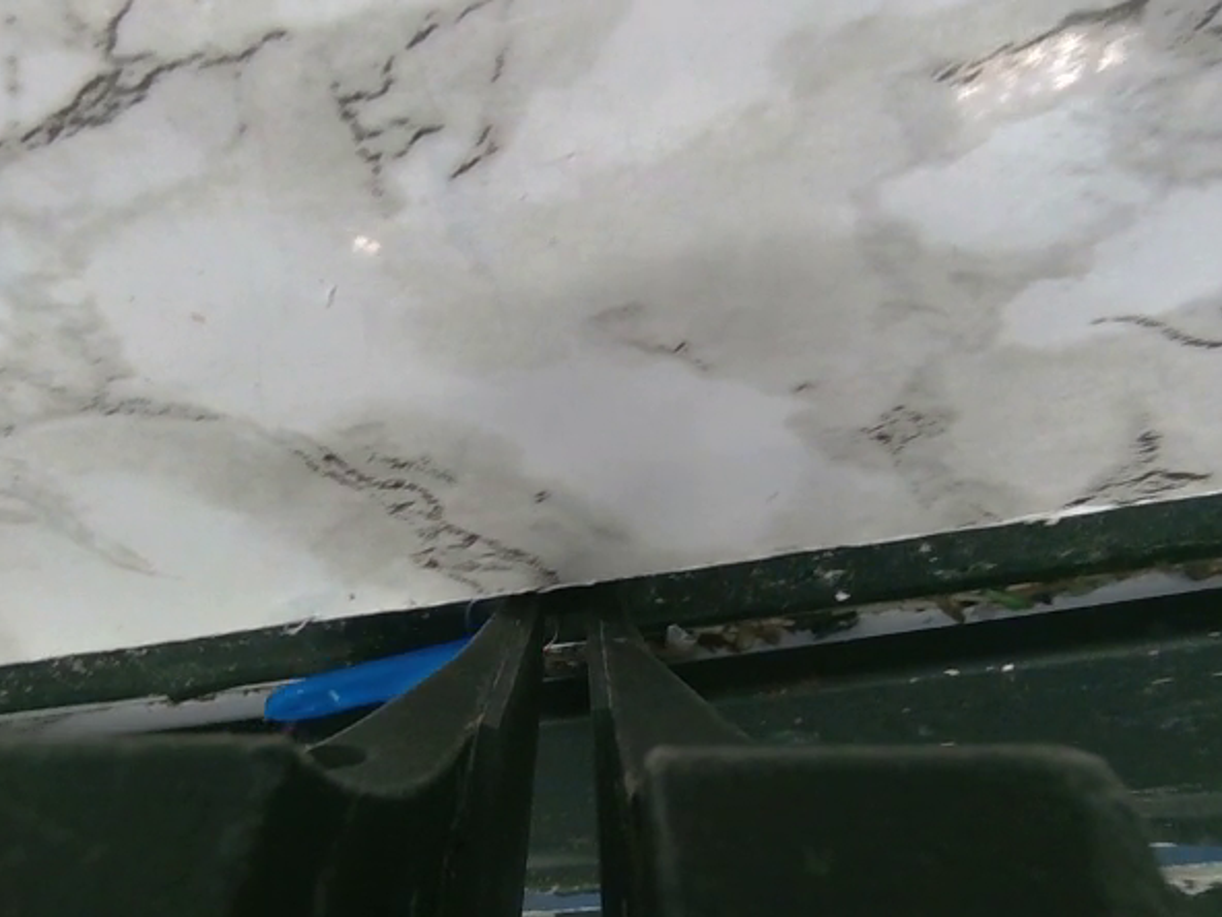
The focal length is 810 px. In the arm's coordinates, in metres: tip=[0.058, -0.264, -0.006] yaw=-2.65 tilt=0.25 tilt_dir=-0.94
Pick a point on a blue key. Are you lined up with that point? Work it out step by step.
Blue key: at (370, 678)
Going straight down, the gripper lands at: (565, 607)
Gap right in the picture ≈ -0.038 m
Gap up in the picture ≈ -0.016 m
Picture right, in the arm's axes = (cos(yaw), sin(yaw)) = (cos(-2.65), sin(-2.65)) = (-0.882, -0.472)
Picture up, in the arm's axes = (-sin(yaw), cos(yaw)) = (0.472, -0.882)
Move = gap right · picture right + gap up · picture up = -0.038 · (-0.882, -0.472) + (-0.016) · (0.472, -0.882) = (0.026, 0.032) m
Target = tip + move = (0.058, -0.264) + (0.026, 0.032) = (0.084, -0.232) m
Distance to move = √(0.026² + 0.032²) = 0.041 m
Lined up (within 0.02 m)? 0.041 ≥ 0.02, so no
